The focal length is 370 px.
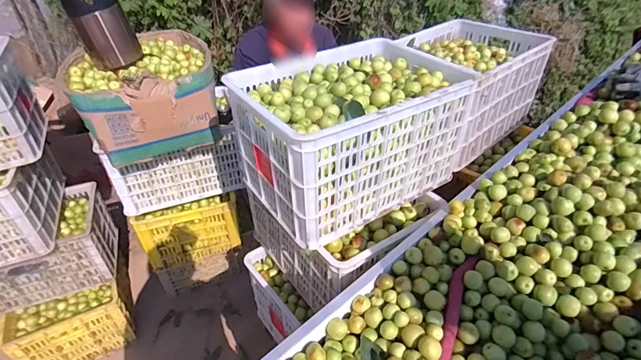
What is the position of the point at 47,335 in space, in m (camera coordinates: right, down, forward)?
(-0.979, 0.556, 1.325)

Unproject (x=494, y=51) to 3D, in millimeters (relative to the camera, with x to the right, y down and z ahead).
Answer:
(580, -428, 1235)

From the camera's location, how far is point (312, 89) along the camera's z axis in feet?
2.633

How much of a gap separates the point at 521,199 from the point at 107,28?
122.8 centimetres

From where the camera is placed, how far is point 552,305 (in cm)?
66.2

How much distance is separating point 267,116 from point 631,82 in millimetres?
1069

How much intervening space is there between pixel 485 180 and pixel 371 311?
41.6 cm

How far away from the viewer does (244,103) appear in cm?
77.5

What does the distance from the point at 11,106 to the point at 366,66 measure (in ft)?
3.249

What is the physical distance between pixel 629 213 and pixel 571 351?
1.185ft

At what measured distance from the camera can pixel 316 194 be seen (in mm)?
698

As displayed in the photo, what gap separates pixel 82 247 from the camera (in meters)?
1.323

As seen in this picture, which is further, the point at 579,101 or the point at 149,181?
the point at 149,181

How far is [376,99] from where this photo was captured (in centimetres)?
76.3

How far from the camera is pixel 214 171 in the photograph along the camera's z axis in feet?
4.535

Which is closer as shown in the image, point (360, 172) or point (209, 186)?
point (360, 172)

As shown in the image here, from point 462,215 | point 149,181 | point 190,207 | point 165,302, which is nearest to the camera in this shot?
point 462,215

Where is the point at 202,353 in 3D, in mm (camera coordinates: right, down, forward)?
(-474, 701, 1490)

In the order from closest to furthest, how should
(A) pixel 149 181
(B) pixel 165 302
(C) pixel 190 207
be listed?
(A) pixel 149 181 → (C) pixel 190 207 → (B) pixel 165 302

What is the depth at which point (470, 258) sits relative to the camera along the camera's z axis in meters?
0.743

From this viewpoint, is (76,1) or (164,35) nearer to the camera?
(76,1)

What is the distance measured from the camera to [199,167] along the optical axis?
1347 millimetres

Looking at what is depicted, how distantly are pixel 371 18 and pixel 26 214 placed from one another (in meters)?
2.073
